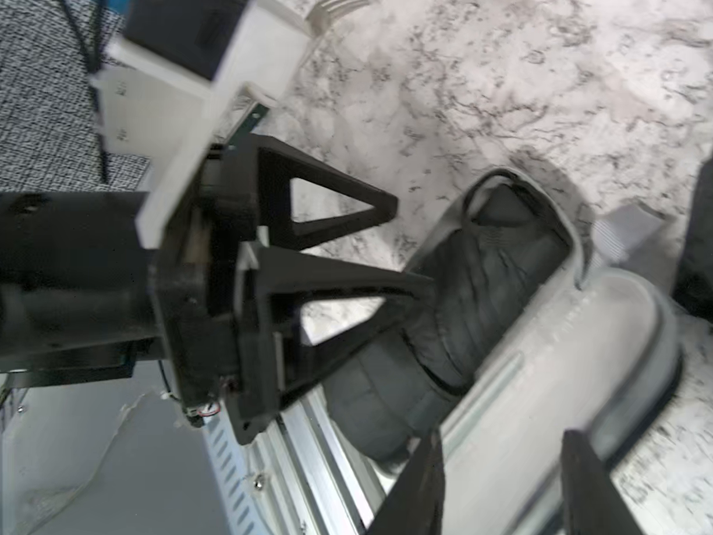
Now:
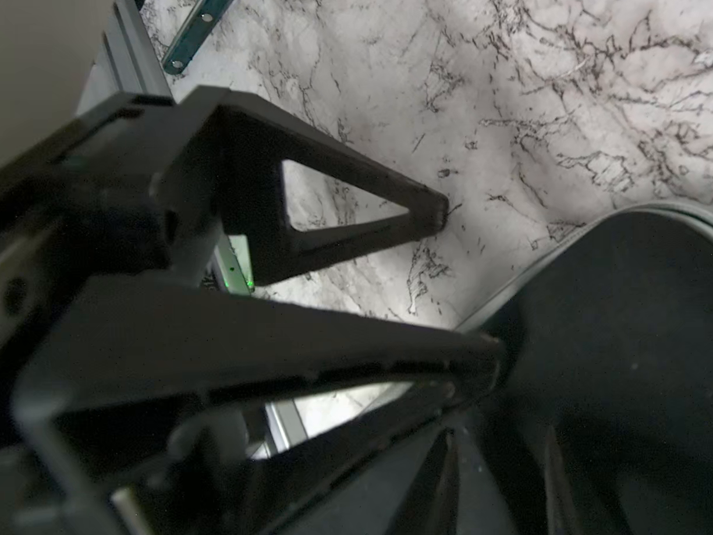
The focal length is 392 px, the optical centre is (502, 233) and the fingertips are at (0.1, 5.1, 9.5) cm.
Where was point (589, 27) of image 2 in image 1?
[484, 103]
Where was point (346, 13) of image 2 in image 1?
[352, 106]
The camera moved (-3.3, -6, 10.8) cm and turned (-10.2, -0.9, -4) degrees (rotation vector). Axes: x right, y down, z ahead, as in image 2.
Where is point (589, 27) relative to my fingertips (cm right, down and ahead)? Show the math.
In image 1: (484, 103)
Lens distortion: small
With the camera's turn undone = (484, 103) rotated by (10.2, 0.9, 4) degrees = (501, 19)
Parallax in x = 501 − 589 = -88 px
Pixels from centre = 501 − 502 = -1 px
Depth = (focal length × move right − pixels from centre × move ahead) / parallax = (392 × (-3.3) − (-1) × 10.8) / (-88) = (-1293.6 − (-10.8)) / (-88) = -1282.8 / (-88) = 14.6 cm
Right of the camera ≈ 3.2 cm
Down from the camera ≈ -7.1 cm
From the fingertips = (right, down, depth) − fingertips = (3.2, -7.1, 14.6) − (0.1, 5.1, 9.5) = (3.1, -12.2, 5.1) cm
Between the fingers? no
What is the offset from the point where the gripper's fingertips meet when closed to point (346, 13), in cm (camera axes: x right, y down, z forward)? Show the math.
In image 1: (352, 106)
Lens distortion: small, but non-square pixels can throw off triangulation
Estimated depth ≈ 20.7 cm
Right of the camera ≈ -8.2 cm
Down from the camera ≈ -10.8 cm
From the fingertips = (right, down, depth) − fingertips = (-8.2, -10.8, 20.7) − (0.1, 5.1, 9.5) = (-8.3, -15.9, 11.2) cm
Between the fingers? no
